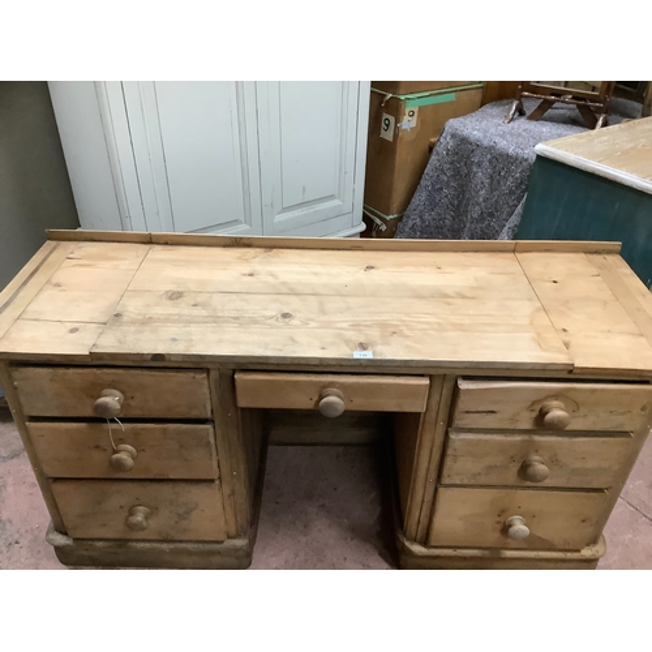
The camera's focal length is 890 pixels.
Relative to the camera, the graduated drawer near (127, 382) sits at a depth of 165 centimeters.
The estimated depth of point (226, 560) from the camera is 188 centimeters.
The desk plinth base near (496, 557) lies at roughly 185 centimeters from the camera.
The camera is separated from point (80, 180) by 208 centimeters.
Taking depth into account, the graduated drawer near (127, 382) and point (226, 560) are 48 centimeters apart.
From the lens, point (56, 197) is about 213 centimeters away.
